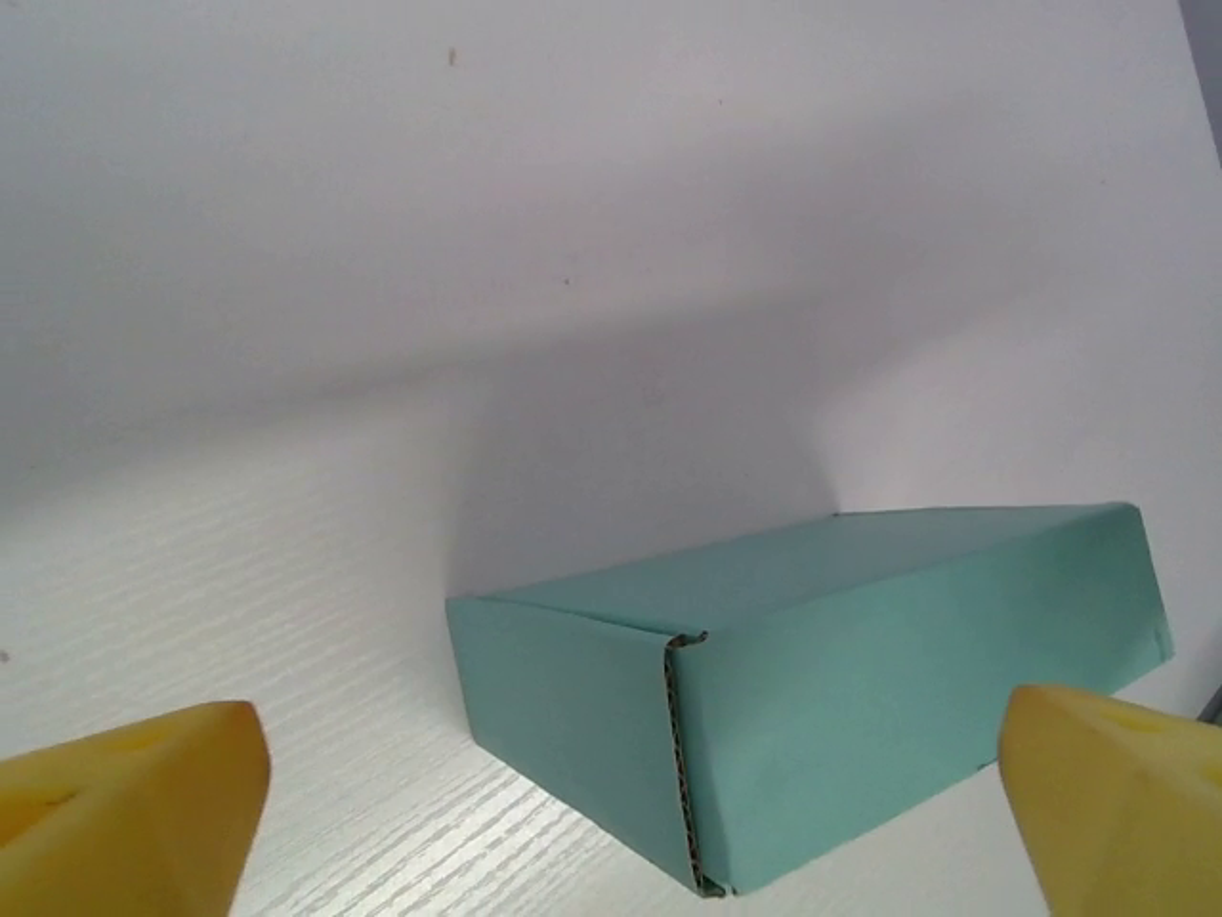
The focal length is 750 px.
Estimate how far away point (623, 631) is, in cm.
13.1
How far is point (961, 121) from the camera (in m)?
0.35
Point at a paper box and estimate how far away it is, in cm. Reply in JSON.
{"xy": [745, 702], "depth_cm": 12.1}
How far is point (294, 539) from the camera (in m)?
0.18
